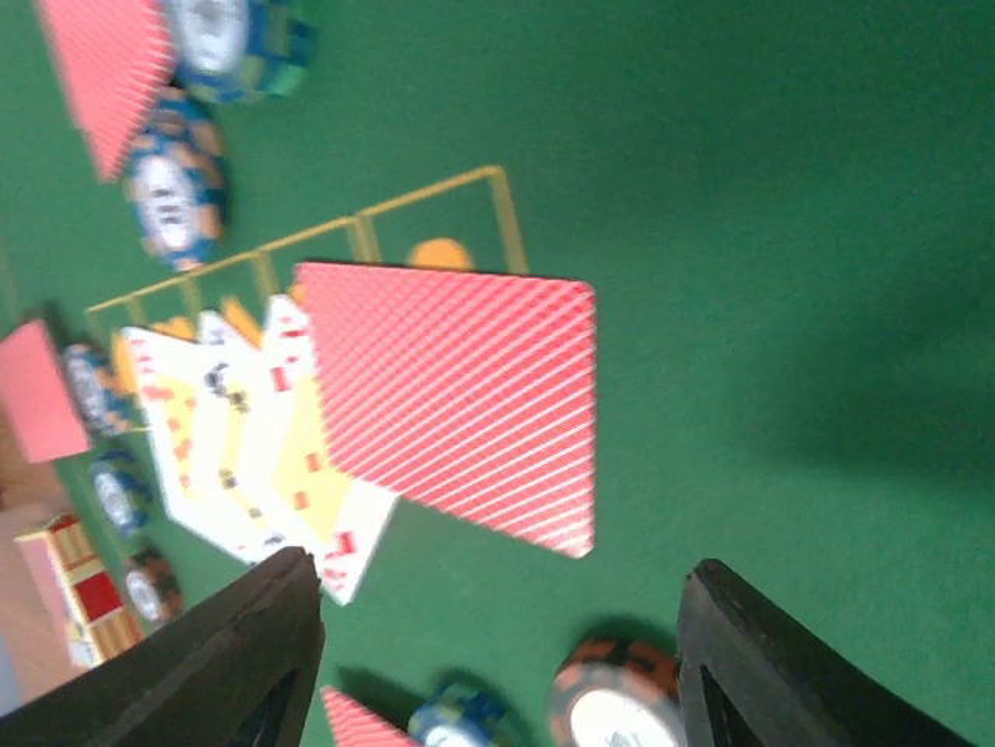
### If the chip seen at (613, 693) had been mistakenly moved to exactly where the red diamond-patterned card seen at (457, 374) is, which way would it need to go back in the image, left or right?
right

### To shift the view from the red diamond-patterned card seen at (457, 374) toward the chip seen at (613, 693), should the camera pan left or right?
right

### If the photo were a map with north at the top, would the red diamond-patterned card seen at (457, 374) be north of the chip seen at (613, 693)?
yes

